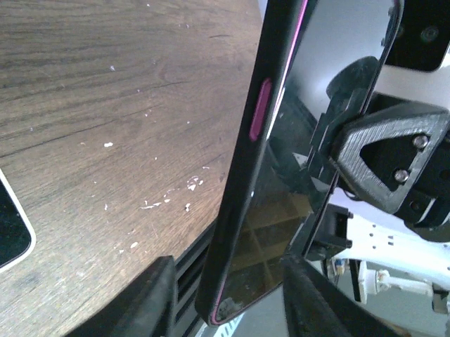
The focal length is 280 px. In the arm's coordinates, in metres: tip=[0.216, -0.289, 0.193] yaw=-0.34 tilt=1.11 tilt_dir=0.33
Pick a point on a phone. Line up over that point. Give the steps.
Phone: pixel (260, 210)
Going straight down, the gripper lands at: (17, 243)
Gap right in the image ≈ 0.010 m
Gap up in the image ≈ 0.020 m
Image right, in the arm's axes = (cos(yaw), sin(yaw)) = (cos(-0.34), sin(-0.34)) = (0.943, -0.333)
Image up, in the arm's axes = (-sin(yaw), cos(yaw)) = (0.333, 0.943)
Move = gap right × image right + gap up × image up = 0.010 × (0.943, -0.333) + 0.020 × (0.333, 0.943) = (0.016, 0.016) m
Target = tip + move = (0.216, -0.289) + (0.016, 0.016) = (0.232, -0.273) m
Distance to move = √(0.016² + 0.016²) = 0.023 m
Lined up before moving (within 0.02 m)? 0.023 ≥ 0.02, so no
